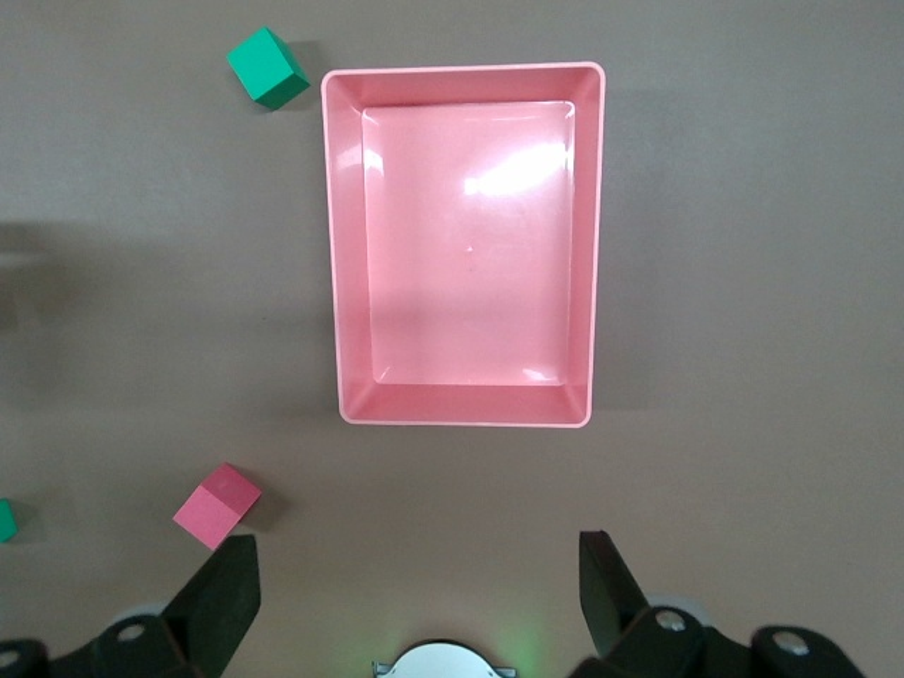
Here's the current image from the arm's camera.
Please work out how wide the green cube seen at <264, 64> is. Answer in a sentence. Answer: The green cube seen at <264, 64> has a width of 2.2 inches.
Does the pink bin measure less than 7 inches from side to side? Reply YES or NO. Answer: NO
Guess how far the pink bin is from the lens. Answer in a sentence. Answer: The picture puts the pink bin at a depth of 22.4 inches.
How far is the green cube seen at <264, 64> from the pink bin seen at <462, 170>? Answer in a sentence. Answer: The straight-line distance between the green cube seen at <264, 64> and the pink bin seen at <462, 170> is 8.4 inches.
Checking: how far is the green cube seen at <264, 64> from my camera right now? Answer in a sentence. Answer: Measured from the camera, the green cube seen at <264, 64> is 20.3 inches away.
